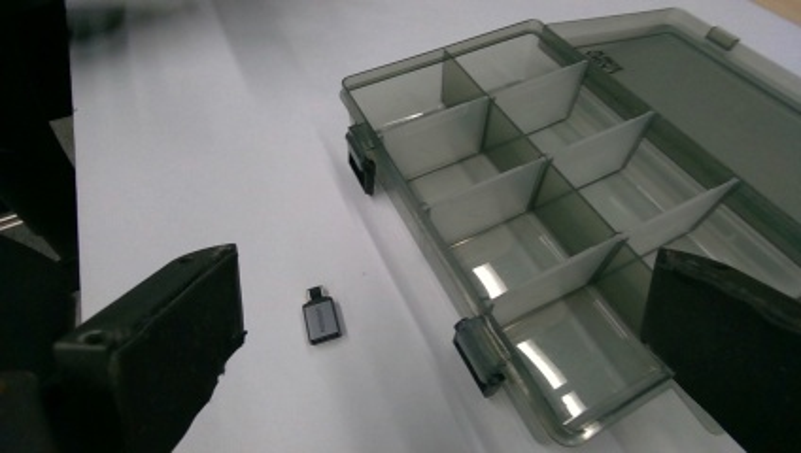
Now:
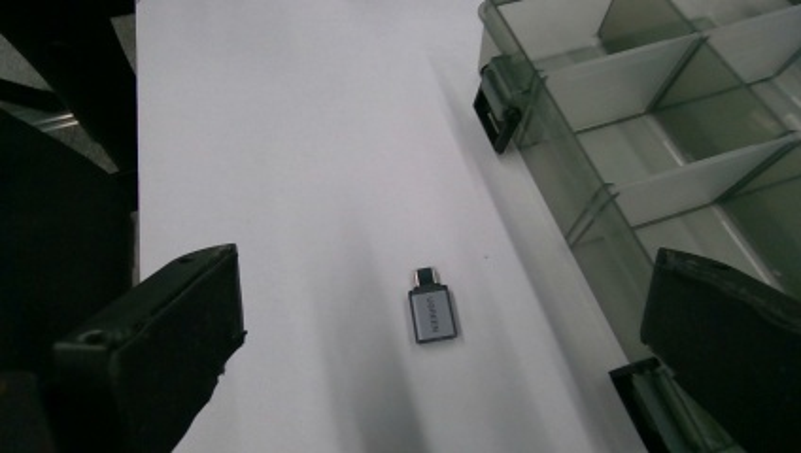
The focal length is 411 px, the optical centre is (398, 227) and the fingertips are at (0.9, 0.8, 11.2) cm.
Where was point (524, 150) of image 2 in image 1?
[388, 190]
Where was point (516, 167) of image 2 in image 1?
[385, 204]
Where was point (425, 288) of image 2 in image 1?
[315, 301]
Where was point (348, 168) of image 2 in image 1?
[255, 220]
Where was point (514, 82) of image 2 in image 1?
[365, 142]
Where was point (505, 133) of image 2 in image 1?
[367, 179]
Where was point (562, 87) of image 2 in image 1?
[396, 142]
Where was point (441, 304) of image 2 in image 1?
[326, 311]
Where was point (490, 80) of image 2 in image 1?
[350, 142]
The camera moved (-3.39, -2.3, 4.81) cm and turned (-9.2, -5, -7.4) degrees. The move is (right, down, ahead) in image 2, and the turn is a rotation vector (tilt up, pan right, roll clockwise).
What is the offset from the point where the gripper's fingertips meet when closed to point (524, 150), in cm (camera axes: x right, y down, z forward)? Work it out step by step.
Same point in image 1: (388, 190)
Lens distortion: small
Corrected for the turn = (388, 190) rotated by (9.2, 5, 7.4) degrees = (433, 123)
Parallax in x = 433 − 524 = -91 px
Pixels from centre = 433 − 398 = 35 px
Depth = (focal length × move right − pixels from centre × move ahead) ÷ parallax = (411 × (-3.39) − 35 × 4.81) ÷ (-91) = (-1393.29 − 168.35) ÷ (-91) = -1561.64 ÷ (-91) = 17.2 cm
Right of the camera = (x − centre x) × depth ÷ focal length = (524 − 398) × 17.2 ÷ 411 = 5.3 cm
Down from the camera = (y − centre y) × depth ÷ focal length = (150 − 227) × 17.2 ÷ 411 = -3.2 cm
Offset = (right, down, depth) − fingertips = (5.3, -3.2, 17.2) − (0.9, 0.8, 11.2) = (4.4, -4.0, 6.0) cm
Between the fingers? no
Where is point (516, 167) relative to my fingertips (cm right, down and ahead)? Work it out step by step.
Same point in image 1: (385, 204)
Lens distortion: small
Corrected for the turn = (385, 204) rotated by (9.2, 5, 7.4) degrees = (428, 137)
Parallax in x = 428 − 516 = -88 px
Pixels from centre = 428 − 398 = 30 px
Depth = (focal length × move right − pixels from centre × move ahead) ÷ parallax = (411 × (-3.39) − 30 × 4.81) ÷ (-88) = (-1393.29 − 144.3) ÷ (-88) = -1537.59 ÷ (-88) = 17.5 cm
Right of the camera = (x − centre x) × depth ÷ focal length = (516 − 398) × 17.5 ÷ 411 = 5.0 cm
Down from the camera = (y − centre y) × depth ÷ focal length = (167 − 227) × 17.5 ÷ 411 = -2.6 cm
Offset = (right, down, depth) − fingertips = (5.0, -2.6, 17.5) − (0.9, 0.8, 11.2) = (4.1, -3.4, 6.3) cm
Between the fingers? no
